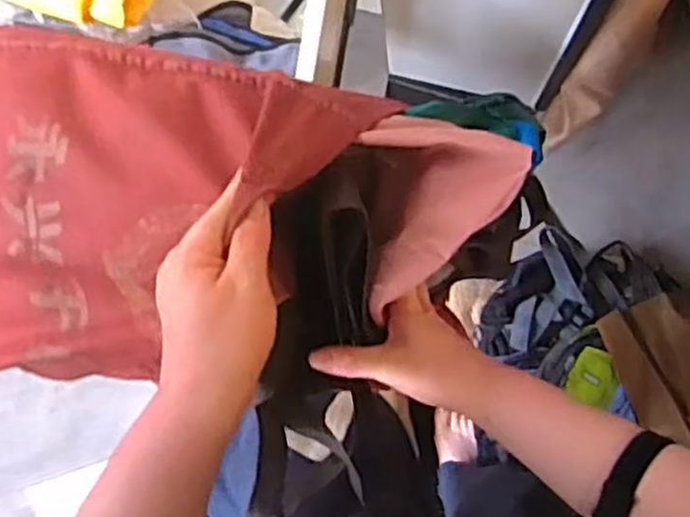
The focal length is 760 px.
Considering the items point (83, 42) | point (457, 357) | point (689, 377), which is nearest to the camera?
point (457, 357)

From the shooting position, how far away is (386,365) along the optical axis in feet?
1.723

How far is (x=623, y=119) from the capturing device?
1.593 metres

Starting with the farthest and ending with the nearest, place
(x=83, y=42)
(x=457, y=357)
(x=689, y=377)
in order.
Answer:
(x=689, y=377), (x=83, y=42), (x=457, y=357)

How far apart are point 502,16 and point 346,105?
726mm

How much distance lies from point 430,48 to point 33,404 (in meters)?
0.990

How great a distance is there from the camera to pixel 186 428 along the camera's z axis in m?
0.420

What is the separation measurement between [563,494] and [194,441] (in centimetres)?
23.9

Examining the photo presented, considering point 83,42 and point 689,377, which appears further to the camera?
point 689,377

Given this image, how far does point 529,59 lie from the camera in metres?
1.315

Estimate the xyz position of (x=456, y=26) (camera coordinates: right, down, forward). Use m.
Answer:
(0.185, -0.364, 1.229)

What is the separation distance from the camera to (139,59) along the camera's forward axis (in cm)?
58.3

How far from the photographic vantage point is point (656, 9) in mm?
1043

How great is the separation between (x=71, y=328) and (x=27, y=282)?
0.135ft

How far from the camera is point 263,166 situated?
480mm

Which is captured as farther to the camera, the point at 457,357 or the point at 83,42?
the point at 83,42

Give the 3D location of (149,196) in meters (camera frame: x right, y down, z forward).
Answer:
(-0.117, -0.037, 0.536)

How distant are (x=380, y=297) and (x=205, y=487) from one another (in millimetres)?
179

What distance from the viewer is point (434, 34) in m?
1.298

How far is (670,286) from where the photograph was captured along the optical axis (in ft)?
4.250

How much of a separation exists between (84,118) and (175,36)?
19.72 inches

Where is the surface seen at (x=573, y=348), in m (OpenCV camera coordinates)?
(0.414, 0.162, 1.317)
